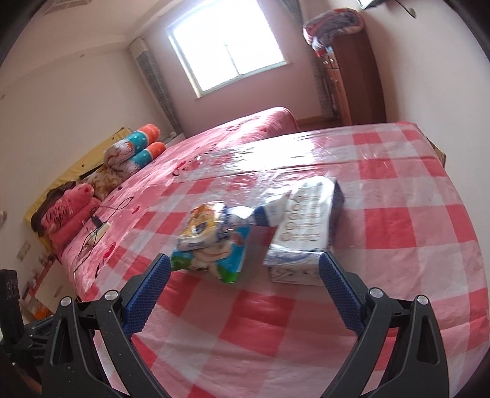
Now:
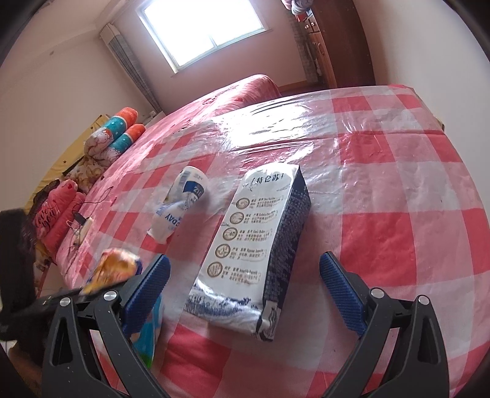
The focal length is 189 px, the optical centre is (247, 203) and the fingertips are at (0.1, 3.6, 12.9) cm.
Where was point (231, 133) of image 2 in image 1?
[272, 157]
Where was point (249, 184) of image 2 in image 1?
[301, 188]
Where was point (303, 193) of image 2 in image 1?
[340, 196]
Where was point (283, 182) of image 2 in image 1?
[325, 186]
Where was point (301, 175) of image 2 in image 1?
[338, 184]
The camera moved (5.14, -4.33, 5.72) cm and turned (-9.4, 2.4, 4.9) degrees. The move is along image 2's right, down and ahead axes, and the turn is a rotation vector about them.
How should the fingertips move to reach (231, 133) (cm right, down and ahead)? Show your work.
Same point in image 1: (272, 157)
Lens distortion: small
Without the rotation = (272, 157) rotated by (9.4, -2.4, -4.9) degrees = (260, 121)
Parallax in x = 260 - 231 = 29 px
Pixels from centre = 260 - 247 = 13 px
Depth = (focal length * move right - pixels from centre * move ahead) / parallax = (189 * 5.14 - 13 * 5.72) / 29 = (971.46 - 74.36) / 29 = 897.1 / 29 = 30.9 cm
Right of the camera: about -2.6 cm
Down from the camera: about -11.9 cm
Offset = (right, down, depth) - fingertips = (-2.6, -11.9, 30.9) - (0.1, 3.6, 12.9) = (-2.7, -15.5, 18.0) cm
Between the fingers? no
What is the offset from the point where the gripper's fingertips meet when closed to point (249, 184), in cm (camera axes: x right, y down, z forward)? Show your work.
Same point in image 1: (301, 188)
Lens distortion: small
Without the rotation = (301, 188) rotated by (9.4, -2.4, -4.9) degrees = (291, 152)
Parallax in x = 291 - 249 = 42 px
Pixels from centre = 291 - 247 = 44 px
Depth = (focal length * move right - pixels from centre * move ahead) / parallax = (189 * 5.14 - 44 * 5.72) / 42 = (971.46 - 251.68) / 42 = 719.78 / 42 = 17.1 cm
Right of the camera = (x - centre x) * depth / focal length = (249 - 247) * 17.1 / 189 = 0.2 cm
Down from the camera = (y - centre y) * depth / focal length = (184 - 203) * 17.1 / 189 = -1.7 cm
Offset = (right, down, depth) - fingertips = (0.2, -1.7, 17.1) - (0.1, 3.6, 12.9) = (0.1, -5.3, 4.2) cm
Between the fingers? no
